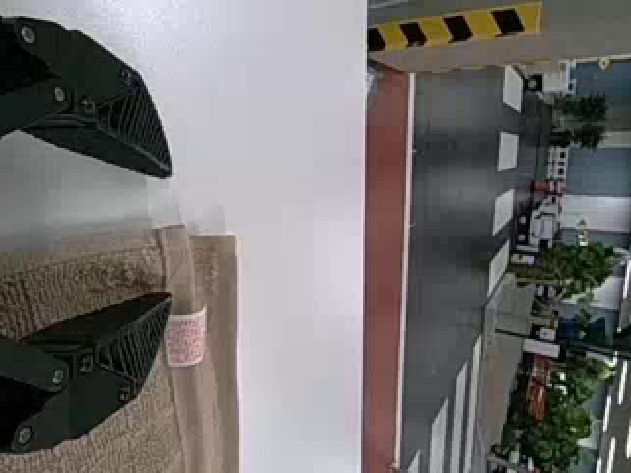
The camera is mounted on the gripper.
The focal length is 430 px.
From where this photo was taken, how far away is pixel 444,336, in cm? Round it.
424 centimeters
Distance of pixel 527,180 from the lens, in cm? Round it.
922 centimeters
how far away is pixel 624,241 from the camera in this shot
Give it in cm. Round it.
1295 centimeters
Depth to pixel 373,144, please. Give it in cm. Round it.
244 centimeters
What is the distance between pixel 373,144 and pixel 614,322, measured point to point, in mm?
13359 millimeters
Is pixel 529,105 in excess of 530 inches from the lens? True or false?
false
